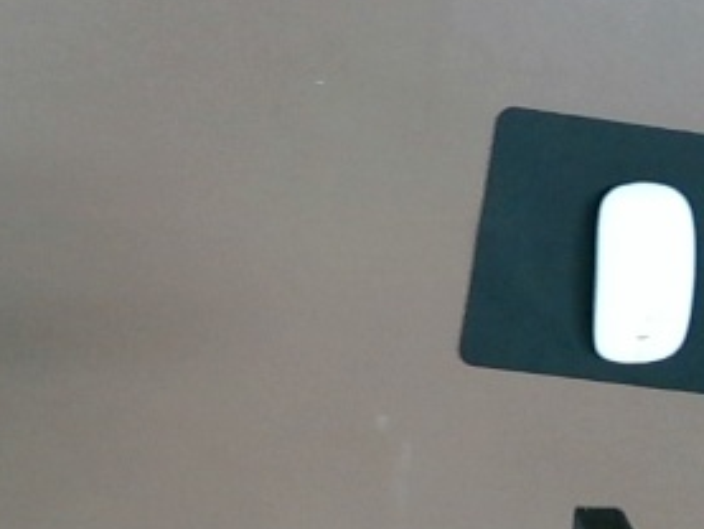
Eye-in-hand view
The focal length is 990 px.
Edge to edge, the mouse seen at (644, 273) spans 2.4 inches.
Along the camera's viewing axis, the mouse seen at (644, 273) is 23.1 inches out.
